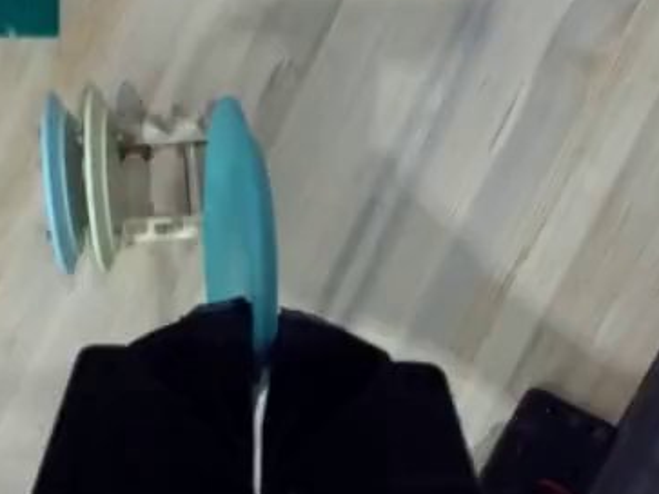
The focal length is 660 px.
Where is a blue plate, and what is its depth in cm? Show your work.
Pixel: (57, 129)
Edges: (53, 93), (71, 274)
Span in pixels = √((71 − 53)² + (274 − 93)²) = 182 px
Actual span ≈ 10.4 cm
Distance from the camera = focal length × actual span ÷ span in pixels = 660 × 10.4 ÷ 182 = 37.7 cm
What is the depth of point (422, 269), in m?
0.47
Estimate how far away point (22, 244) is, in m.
0.48
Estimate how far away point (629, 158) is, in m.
0.46
